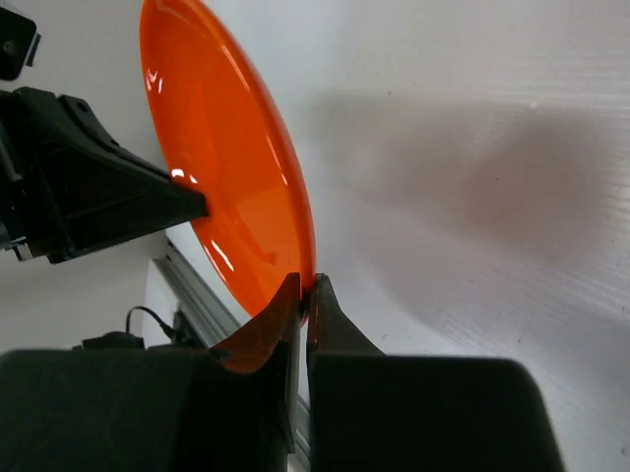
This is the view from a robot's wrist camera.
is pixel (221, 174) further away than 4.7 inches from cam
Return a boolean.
True
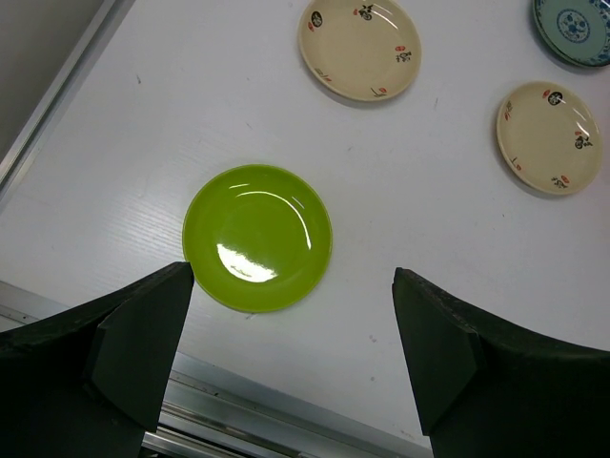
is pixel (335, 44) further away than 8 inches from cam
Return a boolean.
True
